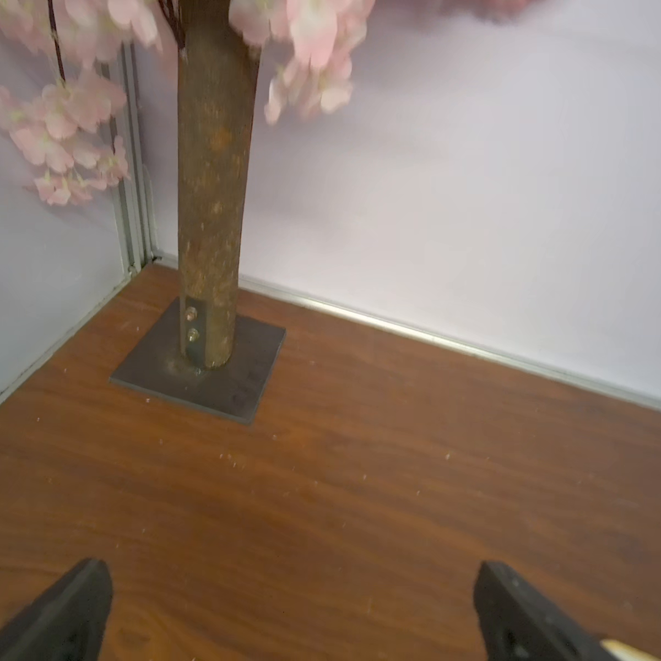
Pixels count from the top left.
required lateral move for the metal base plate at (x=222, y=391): Left
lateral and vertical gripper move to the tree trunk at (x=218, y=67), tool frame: Left by 43 mm, up by 132 mm
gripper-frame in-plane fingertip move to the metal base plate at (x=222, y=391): Left by 67 mm, down by 106 mm
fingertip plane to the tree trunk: 207 mm
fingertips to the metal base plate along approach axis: 246 mm
